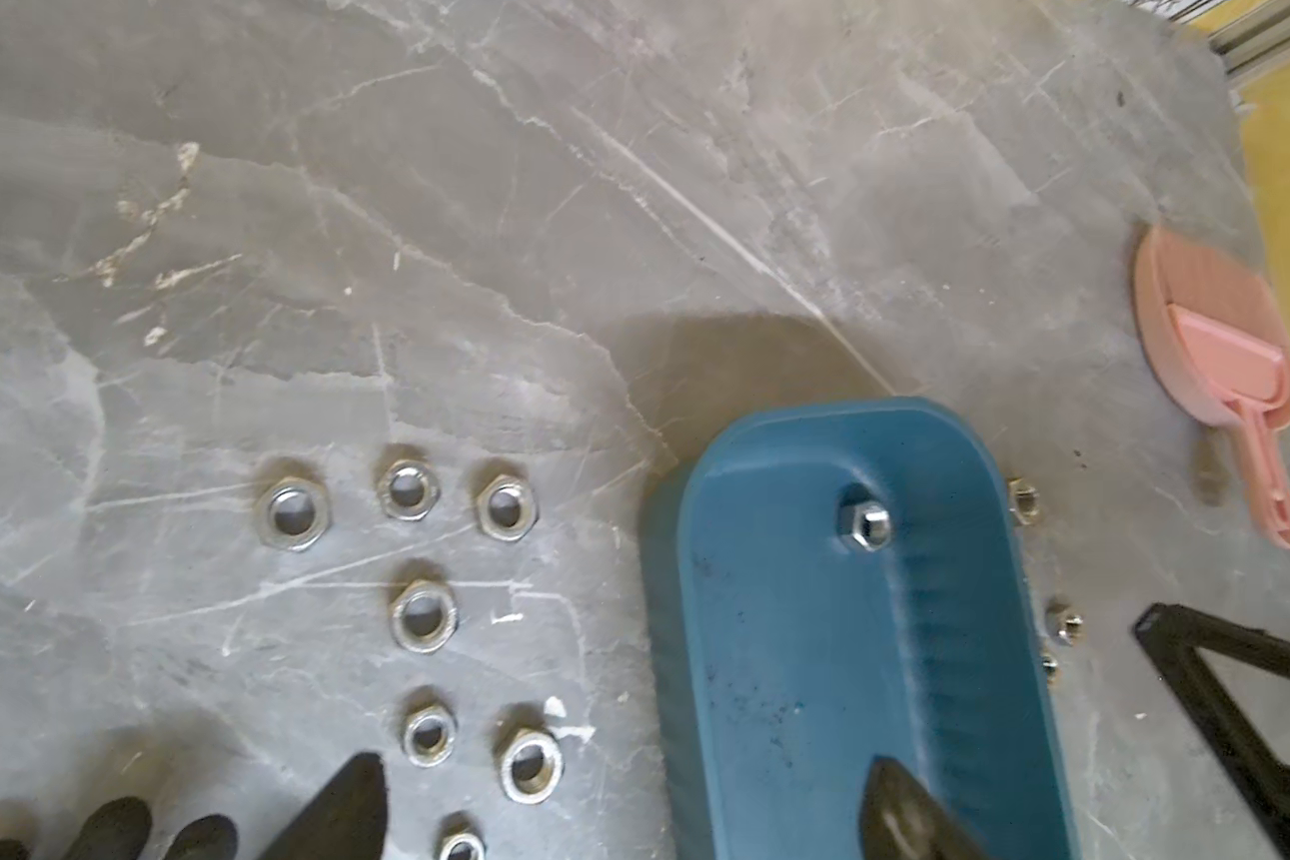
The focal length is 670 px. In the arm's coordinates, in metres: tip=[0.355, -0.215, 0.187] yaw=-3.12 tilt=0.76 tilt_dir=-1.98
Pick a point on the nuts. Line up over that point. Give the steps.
Nuts: pixel (420, 614)
Going straight down, the gripper lands at: (440, 653)
Gap right in the picture ≈ -0.008 m
Gap up in the picture ≈ 0.013 m
Picture right, in the arm's axes = (cos(yaw), sin(yaw)) = (cos(-3.12), sin(-3.12)) = (-1.000, -0.022)
Picture up, in the arm's axes = (-sin(yaw), cos(yaw)) = (0.022, -1.000)
Move = gap right * picture right + gap up * picture up = -0.008 * (-1.000, -0.022) + 0.013 * (0.022, -1.000) = (0.008, -0.013) m
Goal = tip + move = (0.355, -0.215) + (0.008, -0.013) = (0.363, -0.228) m
Distance to move = sqrt(0.008^2 + (-0.013)^2) = 0.015 m
Lined up before moving (within 0.02 m)? 0.015 < 0.02, so yes
